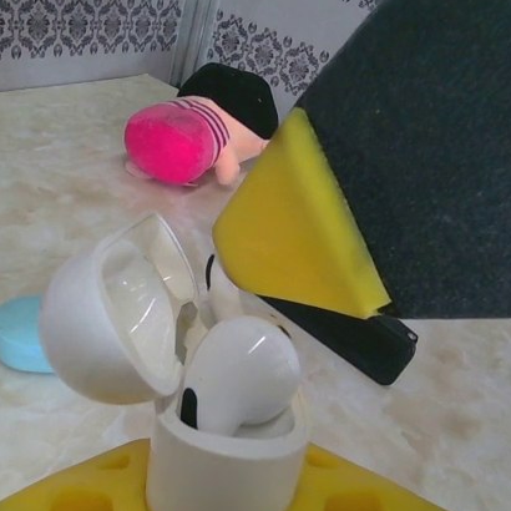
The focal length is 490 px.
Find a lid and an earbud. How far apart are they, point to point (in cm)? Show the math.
Lid: at (116, 317), depth: about 5.7 cm
Earbud: at (244, 370), depth: about 6.2 cm
Gap in the image plane: about 1.7 cm
Depth gap = 6.2 - 5.7 = 0.5 cm
Distance = sqrt(gap in the image plane^2 + depth gap^2) = sqrt(1.7^2 + 0.5^2) = 1.8 cm
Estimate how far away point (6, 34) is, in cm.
52.4
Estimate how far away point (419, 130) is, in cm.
6.3
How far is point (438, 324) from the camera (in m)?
0.399
